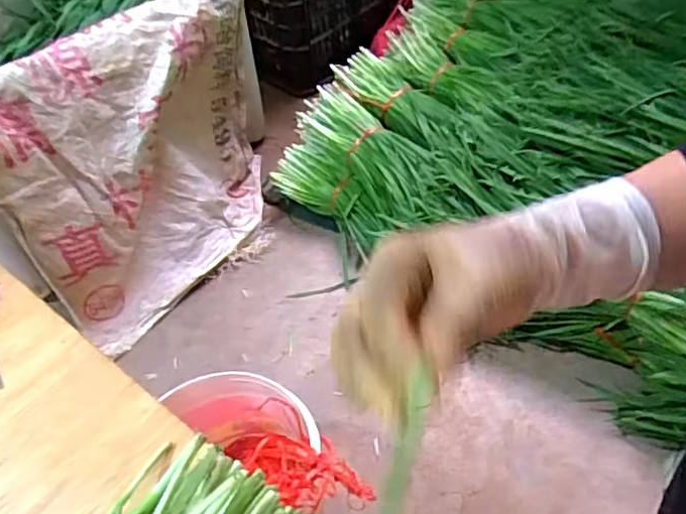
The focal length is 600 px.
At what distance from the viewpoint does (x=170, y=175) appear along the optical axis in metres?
1.078

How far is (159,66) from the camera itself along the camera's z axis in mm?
987

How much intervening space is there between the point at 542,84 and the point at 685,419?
663 millimetres

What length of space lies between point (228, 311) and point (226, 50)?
0.468 m

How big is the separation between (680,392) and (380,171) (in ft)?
1.867

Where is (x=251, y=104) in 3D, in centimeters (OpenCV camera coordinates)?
(-18.4, -30.9, 126.5)

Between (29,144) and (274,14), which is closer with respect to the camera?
(29,144)

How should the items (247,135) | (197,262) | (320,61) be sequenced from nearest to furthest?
1. (197,262)
2. (247,135)
3. (320,61)

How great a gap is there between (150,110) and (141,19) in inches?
5.51

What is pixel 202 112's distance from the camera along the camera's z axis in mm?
1160

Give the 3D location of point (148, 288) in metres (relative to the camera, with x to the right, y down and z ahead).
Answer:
(-0.345, 0.059, 1.092)

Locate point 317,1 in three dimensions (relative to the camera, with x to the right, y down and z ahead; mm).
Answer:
(-55, -568, 1393)

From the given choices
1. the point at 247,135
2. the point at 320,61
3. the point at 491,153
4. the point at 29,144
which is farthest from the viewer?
the point at 320,61

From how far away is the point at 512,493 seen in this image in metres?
0.818

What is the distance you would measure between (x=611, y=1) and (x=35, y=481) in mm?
1369

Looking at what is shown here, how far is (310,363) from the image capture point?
1003 millimetres

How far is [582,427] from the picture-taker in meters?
0.873

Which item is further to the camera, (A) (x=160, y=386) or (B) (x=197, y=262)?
(B) (x=197, y=262)

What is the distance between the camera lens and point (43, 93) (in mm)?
887

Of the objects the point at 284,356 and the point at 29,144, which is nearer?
the point at 29,144

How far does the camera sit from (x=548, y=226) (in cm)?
29.1

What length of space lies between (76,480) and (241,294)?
0.755m

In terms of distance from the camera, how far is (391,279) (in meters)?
0.248
